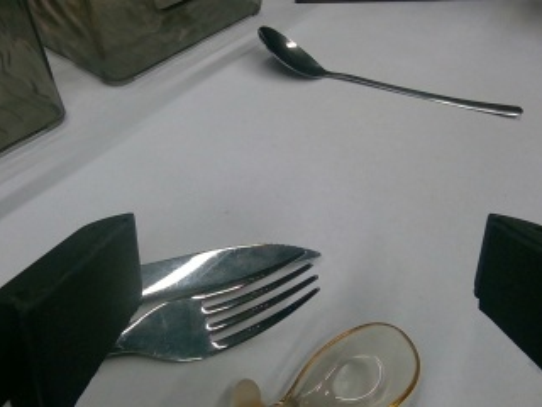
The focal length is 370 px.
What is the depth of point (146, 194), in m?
0.17
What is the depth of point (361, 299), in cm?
14.7
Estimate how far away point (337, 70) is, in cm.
25.5
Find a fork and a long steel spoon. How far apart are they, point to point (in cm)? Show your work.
Fork: pixel (180, 333), depth ≈ 12.6 cm
Long steel spoon: pixel (283, 46), depth ≈ 23.3 cm
Gap across the image ≈ 14.9 cm
Depth gap = 23.3 − 12.6 = 10.7 cm
Straight-line distance = √(gap across the image² + depth gap²) = √(14.9² + 10.7²) = 18.3 cm
